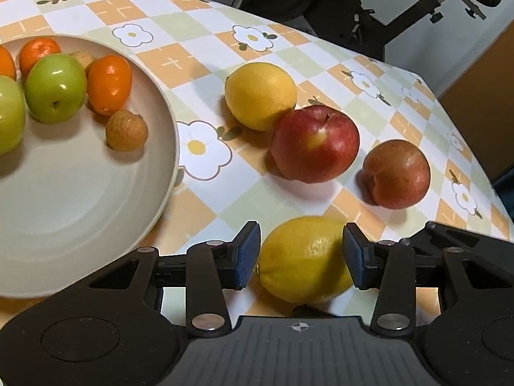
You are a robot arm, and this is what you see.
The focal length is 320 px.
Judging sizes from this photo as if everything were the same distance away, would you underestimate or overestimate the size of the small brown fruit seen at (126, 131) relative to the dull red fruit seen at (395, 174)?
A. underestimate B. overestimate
B
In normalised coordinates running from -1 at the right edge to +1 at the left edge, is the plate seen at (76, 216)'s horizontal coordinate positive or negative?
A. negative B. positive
B
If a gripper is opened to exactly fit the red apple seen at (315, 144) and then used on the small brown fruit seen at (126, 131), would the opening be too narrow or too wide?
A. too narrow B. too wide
B
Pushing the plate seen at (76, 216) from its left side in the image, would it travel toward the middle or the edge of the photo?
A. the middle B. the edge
A
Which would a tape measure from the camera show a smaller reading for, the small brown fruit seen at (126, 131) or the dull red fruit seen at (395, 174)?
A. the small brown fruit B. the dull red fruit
A
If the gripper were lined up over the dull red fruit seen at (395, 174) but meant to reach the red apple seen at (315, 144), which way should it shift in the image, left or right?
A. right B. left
B
